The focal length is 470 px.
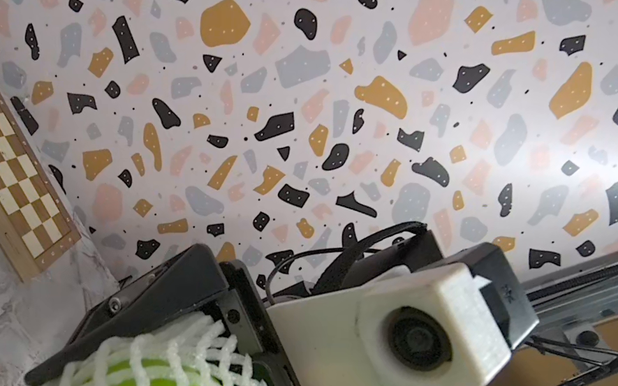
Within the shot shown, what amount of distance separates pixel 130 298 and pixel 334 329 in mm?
82

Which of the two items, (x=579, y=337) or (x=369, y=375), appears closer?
(x=369, y=375)

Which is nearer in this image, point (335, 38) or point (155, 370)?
point (155, 370)

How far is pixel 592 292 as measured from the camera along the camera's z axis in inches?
29.95

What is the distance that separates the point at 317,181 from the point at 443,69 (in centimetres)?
20.2

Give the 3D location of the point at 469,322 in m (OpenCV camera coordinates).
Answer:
(0.044, 0.036, 0.152)

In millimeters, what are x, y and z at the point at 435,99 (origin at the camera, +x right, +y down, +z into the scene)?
(154, -109, 738)

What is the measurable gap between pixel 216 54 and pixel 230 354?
589mm

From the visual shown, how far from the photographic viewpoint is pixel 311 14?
2.259ft

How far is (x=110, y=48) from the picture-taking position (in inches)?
25.55

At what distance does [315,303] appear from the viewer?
191mm

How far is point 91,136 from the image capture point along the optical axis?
0.667 metres

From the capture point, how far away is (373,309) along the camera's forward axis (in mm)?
164

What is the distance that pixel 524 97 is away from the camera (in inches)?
29.53

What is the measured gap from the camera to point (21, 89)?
635mm

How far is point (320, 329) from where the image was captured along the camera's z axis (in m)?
0.188

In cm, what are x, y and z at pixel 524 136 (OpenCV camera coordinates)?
(26.8, -6.0, 76.0)

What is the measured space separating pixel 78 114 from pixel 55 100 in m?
0.038

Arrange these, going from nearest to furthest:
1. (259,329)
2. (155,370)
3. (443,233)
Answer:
(155,370) < (259,329) < (443,233)

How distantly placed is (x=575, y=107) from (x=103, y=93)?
0.626 m

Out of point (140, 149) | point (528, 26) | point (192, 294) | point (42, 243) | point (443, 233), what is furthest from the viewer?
point (443, 233)

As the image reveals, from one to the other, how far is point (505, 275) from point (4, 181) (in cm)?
47.2

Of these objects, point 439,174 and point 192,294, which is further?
point 439,174
